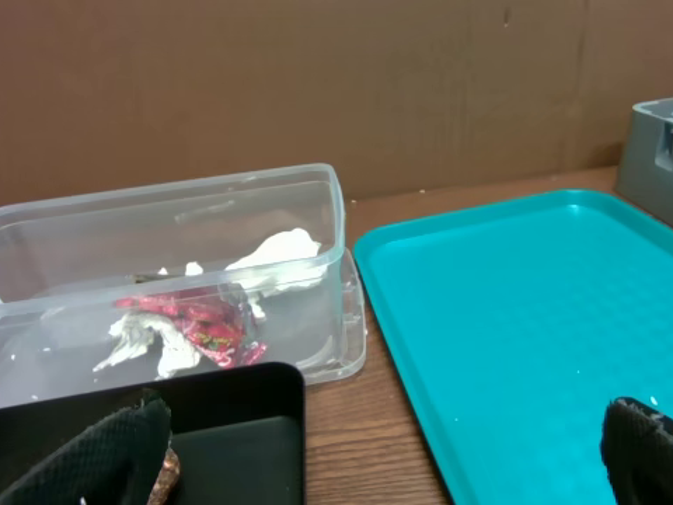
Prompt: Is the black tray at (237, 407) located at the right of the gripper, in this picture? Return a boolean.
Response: False

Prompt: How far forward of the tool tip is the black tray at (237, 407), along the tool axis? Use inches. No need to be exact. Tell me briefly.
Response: 6 inches in the pointing direction.

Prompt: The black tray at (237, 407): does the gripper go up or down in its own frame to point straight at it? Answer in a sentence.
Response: It's down.

